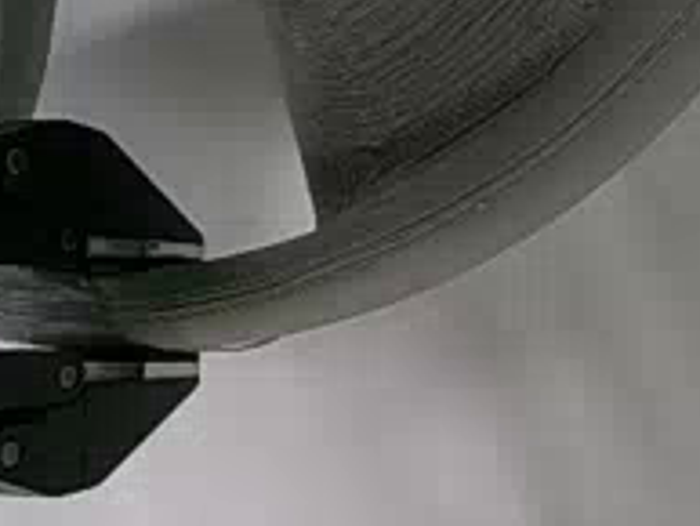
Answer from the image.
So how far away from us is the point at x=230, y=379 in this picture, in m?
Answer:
Maybe 0.261 m.
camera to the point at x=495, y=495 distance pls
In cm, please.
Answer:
The point at x=495, y=495 sits about 23.9 cm away.
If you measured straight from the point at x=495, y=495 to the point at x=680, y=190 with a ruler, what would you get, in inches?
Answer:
The distance is about 4.4 in.
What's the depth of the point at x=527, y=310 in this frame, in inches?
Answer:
Around 9.5 in.
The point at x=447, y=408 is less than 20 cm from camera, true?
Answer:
Nope.
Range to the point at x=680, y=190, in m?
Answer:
Depth: 0.235 m.
